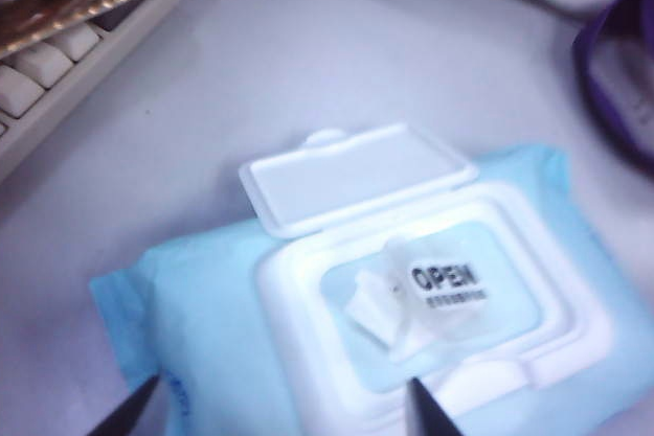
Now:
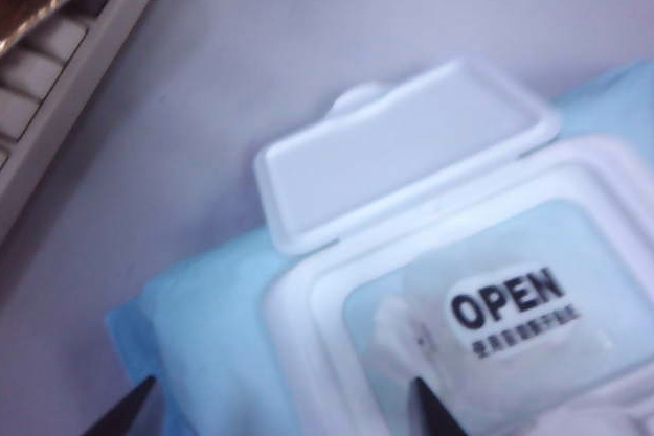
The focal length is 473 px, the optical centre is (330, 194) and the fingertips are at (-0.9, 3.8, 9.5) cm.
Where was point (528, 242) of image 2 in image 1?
[456, 246]
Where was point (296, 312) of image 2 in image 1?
[287, 279]
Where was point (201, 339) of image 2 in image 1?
[199, 297]
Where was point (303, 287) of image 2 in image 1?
[293, 261]
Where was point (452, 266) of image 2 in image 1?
[409, 251]
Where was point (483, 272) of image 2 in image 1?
[429, 258]
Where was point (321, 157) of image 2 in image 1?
[301, 173]
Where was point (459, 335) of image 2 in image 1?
[418, 291]
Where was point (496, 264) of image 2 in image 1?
[437, 254]
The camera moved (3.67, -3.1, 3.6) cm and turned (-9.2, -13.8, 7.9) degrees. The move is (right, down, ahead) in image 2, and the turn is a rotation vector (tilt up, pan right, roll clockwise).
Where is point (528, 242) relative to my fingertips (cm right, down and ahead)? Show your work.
Same point in image 1: (456, 246)
Lens distortion: small
Without the rotation = (456, 246) rotated by (9.2, 13.8, -7.9) degrees = (590, 143)
Shift in y = 143 - 242 = -99 px
Pixels from centre = 143 - 194 = -51 px
Depth = (focal length * move down - pixels from centre * move ahead) / shift = (473 * (-3.1) - (-51) * 3.6) / (-99) = (-1466.3 - (-183.6)) / (-99) = -1282.7 / (-99) = 13.0 cm
Right of the camera = (x - centre x) * depth / focal length = (528 - 330) * 13.0 / 473 = 5.4 cm
Down from the camera = (y - centre y) * depth / focal length = (242 - 194) * 13.0 / 473 = 1.3 cm
From the fingertips = (right, down, depth) - fingertips = (5.4, 1.3, 13.0) - (-0.9, 3.8, 9.5) = (6.3, -2.5, 3.5) cm
Between the fingers? no
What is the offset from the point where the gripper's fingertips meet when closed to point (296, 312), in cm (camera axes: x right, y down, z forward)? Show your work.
Same point in image 1: (287, 279)
Lens distortion: small
Without the rotation = (287, 279) rotated by (9.2, 13.8, -7.9) degrees = (408, 200)
Shift in x = 408 - 296 = 112 px
Pixels from centre = 408 - 330 = 78 px
Depth = (focal length * move right - pixels from centre * move ahead) / shift = (473 * 3.67 - 78 * 3.6) / 112 = (1735.91 - 280.8) / 112 = 1455.11 / 112 = 13.0 cm
Right of the camera = (x - centre x) * depth / focal length = (296 - 330) * 13.0 / 473 = -0.9 cm
Down from the camera = (y - centre y) * depth / focal length = (312 - 194) * 13.0 / 473 = 3.2 cm
From the fingertips = (right, down, depth) - fingertips = (-0.9, 3.2, 13.0) - (-0.9, 3.8, 9.5) = (0.0, -0.6, 3.5) cm
Between the fingers? no
